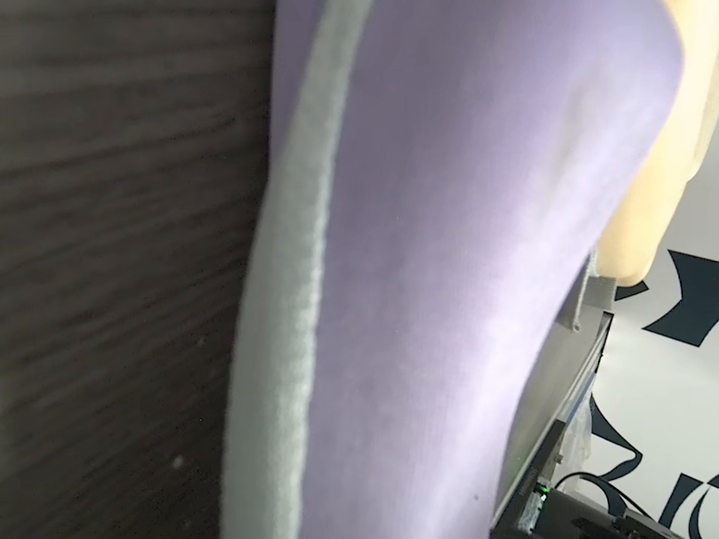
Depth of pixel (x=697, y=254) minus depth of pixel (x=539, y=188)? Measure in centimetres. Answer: 52.6 cm
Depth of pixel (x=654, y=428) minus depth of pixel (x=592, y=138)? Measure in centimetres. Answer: 59.6 cm
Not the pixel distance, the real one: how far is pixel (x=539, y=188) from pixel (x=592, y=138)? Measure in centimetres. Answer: 0.9 cm
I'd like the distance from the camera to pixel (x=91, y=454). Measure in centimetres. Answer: 6.3 cm
